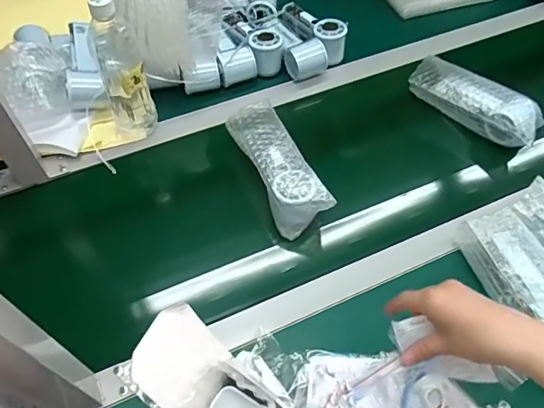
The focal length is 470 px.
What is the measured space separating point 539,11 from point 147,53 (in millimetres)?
769

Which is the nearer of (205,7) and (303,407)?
(303,407)

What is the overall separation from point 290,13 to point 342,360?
2.048 feet

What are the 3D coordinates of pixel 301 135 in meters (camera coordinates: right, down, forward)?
(0.080, -0.188, 1.275)

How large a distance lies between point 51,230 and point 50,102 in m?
0.25

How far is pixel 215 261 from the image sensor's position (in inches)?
41.87

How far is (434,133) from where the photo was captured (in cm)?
83.2

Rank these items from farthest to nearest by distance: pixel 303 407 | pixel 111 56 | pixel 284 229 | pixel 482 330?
1. pixel 111 56
2. pixel 284 229
3. pixel 303 407
4. pixel 482 330

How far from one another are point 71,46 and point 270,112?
0.34 meters

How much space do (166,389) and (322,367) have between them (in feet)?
0.78

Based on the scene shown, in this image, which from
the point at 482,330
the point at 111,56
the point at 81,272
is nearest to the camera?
the point at 482,330

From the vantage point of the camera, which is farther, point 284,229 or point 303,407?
point 284,229

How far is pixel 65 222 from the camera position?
0.85 meters

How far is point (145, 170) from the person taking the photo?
830mm

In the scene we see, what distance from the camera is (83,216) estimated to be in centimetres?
85.5

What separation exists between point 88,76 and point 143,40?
108 millimetres

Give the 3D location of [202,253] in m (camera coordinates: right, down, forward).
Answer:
(-0.157, 0.110, 1.044)

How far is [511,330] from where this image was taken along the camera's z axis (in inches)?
14.09

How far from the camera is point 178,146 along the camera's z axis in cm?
87.9

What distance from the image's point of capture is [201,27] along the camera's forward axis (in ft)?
2.73

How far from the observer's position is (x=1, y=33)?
0.78 meters

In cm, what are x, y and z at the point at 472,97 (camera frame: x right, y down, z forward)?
(31.3, -16.7, 72.9)

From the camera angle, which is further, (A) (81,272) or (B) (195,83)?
(A) (81,272)
